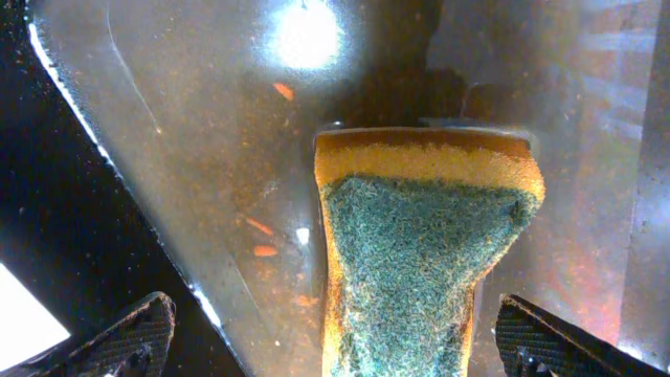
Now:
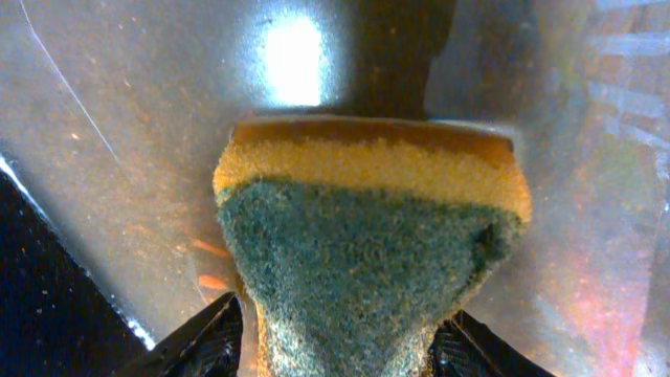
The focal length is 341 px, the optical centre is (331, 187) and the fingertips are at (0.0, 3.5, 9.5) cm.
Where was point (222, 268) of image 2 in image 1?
[270, 241]
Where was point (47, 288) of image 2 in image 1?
[134, 251]
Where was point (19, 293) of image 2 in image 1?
[114, 255]
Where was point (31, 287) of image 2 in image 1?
[123, 249]
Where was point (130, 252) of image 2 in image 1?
[195, 226]
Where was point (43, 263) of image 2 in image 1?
[130, 230]
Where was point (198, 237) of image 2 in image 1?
[252, 216]
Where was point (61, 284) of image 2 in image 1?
[142, 248]
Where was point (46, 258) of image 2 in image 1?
[132, 226]
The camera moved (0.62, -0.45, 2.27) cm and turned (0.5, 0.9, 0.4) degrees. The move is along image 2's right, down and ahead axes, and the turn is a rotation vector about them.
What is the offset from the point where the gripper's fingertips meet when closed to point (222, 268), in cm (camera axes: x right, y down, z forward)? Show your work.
Same point in image 1: (270, 241)
Lens distortion: small
Corrected for the turn = (270, 241) rotated by (-0.5, -0.9, -0.4) degrees = (265, 245)
Parallax in x = 265 − 222 = 43 px
Pixels from centre = 265 − 331 = -66 px
Depth = (focal length × move right − pixels from centre × move ahead) / parallax = (341 × 0.62 − (-66) × 2.27) / 43 = (211.42 − (-149.82)) / 43 = 361.24 / 43 = 8.4 cm
Right of the camera = (x − centre x) × depth / focal length = (222 − 331) × 8.4 / 341 = -2.7 cm
Down from the camera = (y − centre y) × depth / focal length = (268 − 187) × 8.4 / 341 = 2.0 cm
From the fingertips = (right, down, depth) − fingertips = (-2.7, 2.0, 8.4) − (0.0, 3.5, 9.5) = (-2.7, -1.5, -1.1) cm
Between the fingers? maybe
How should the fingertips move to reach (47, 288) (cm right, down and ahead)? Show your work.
Same point in image 1: (134, 251)
Lens distortion: small
Corrected for the turn = (134, 251) rotated by (-0.5, -0.9, -0.4) degrees = (127, 256)
Parallax in x = 127 − 47 = 80 px
Pixels from centre = 127 − 331 = -204 px
Depth = (focal length × move right − pixels from centre × move ahead) / parallax = (341 × 0.62 − (-204) × 2.27) / 80 = (211.42 − (-463.08)) / 80 = 674.5 / 80 = 8.4 cm
Right of the camera = (x − centre x) × depth / focal length = (47 − 331) × 8.4 / 341 = -7.0 cm
Down from the camera = (y − centre y) × depth / focal length = (288 − 187) × 8.4 / 341 = 2.5 cm
From the fingertips = (right, down, depth) − fingertips = (-7.0, 2.5, 8.4) − (0.0, 3.5, 9.5) = (-7.0, -1.0, -1.1) cm
Between the fingers? no
